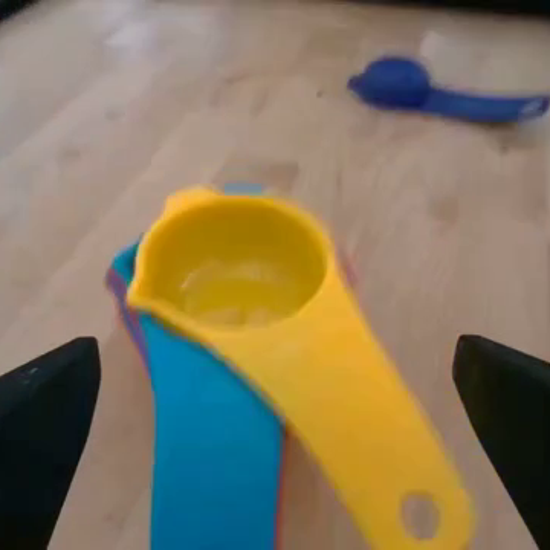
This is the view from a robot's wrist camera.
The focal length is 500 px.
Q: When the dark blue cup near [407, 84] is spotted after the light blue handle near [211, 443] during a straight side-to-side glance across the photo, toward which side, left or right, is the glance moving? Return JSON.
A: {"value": "right"}
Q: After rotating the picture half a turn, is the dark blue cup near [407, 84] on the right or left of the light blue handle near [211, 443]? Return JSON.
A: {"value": "left"}
